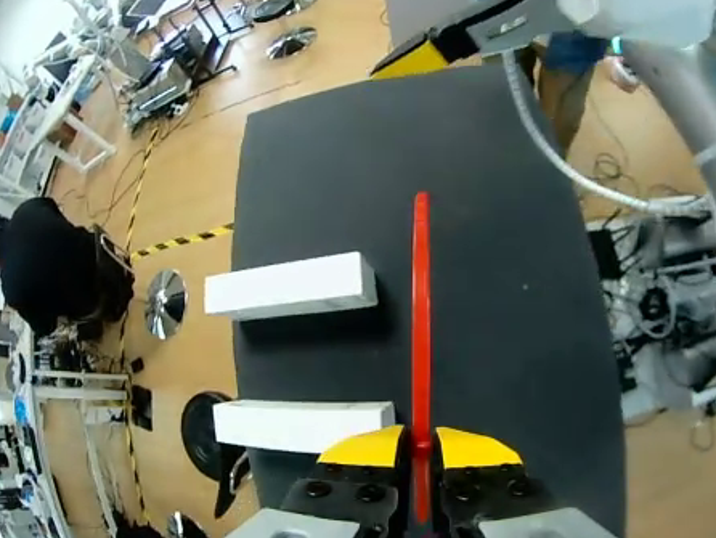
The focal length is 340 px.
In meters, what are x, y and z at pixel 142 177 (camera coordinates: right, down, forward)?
(-1.601, -0.658, 2.048)

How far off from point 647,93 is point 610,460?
7.035ft

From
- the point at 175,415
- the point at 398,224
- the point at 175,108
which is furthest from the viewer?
the point at 175,108

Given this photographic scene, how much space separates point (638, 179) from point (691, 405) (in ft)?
3.668

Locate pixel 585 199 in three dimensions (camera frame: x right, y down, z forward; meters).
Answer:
(0.998, -0.327, 1.253)

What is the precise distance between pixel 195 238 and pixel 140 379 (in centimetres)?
88.1

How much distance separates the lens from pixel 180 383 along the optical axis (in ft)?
5.045

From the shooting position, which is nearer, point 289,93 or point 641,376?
point 641,376

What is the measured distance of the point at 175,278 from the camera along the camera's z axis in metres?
1.689

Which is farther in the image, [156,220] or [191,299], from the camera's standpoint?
[156,220]

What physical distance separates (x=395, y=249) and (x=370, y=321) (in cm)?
13.4

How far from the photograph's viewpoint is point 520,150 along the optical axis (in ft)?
1.928

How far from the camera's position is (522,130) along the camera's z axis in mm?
598

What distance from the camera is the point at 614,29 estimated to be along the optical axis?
3.21 inches

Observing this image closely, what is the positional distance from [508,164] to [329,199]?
0.352 meters

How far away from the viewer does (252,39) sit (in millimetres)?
2216

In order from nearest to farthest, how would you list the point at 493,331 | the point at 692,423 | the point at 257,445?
the point at 257,445, the point at 493,331, the point at 692,423

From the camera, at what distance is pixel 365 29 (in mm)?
1908

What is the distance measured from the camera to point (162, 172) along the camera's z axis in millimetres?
1978

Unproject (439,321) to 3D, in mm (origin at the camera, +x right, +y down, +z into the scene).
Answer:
(132, 87, 542)

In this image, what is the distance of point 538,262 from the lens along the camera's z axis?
52.4 cm

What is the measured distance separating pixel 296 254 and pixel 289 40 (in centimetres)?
213.4
